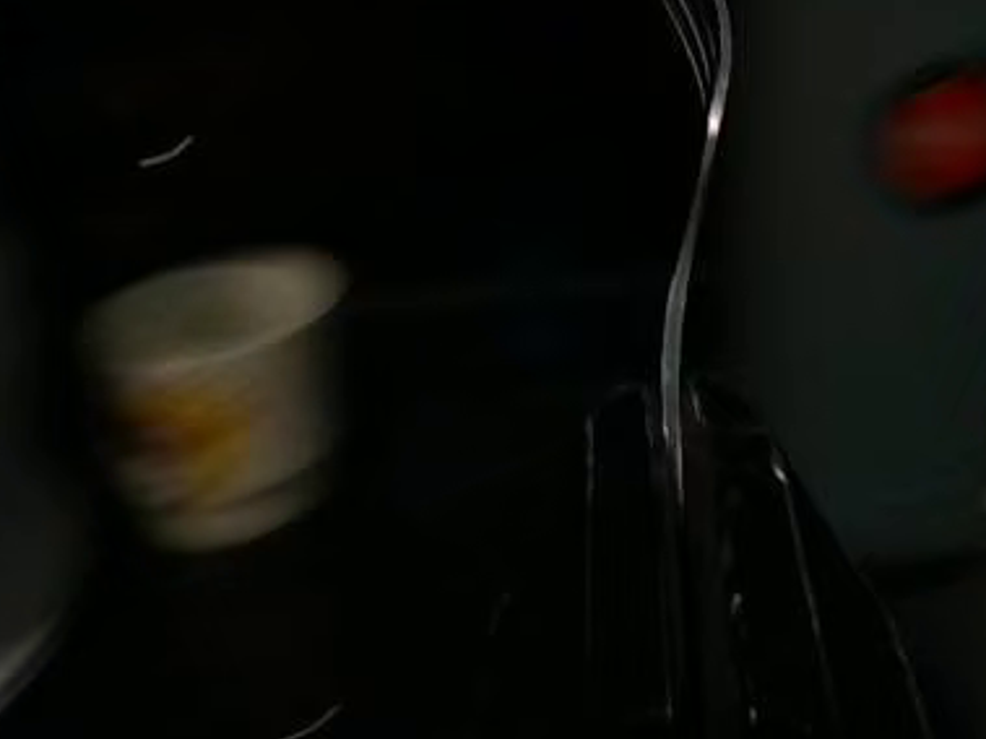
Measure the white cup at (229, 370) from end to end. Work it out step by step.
Physical size: about 11.2 cm
Edge pixels: (203, 263), (268, 528)
Size in the image = sqrt((268 - 203)^2 + (528 - 263)^2) = 273 px
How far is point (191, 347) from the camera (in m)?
0.386
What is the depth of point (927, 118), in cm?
31.9
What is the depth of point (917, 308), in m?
0.341
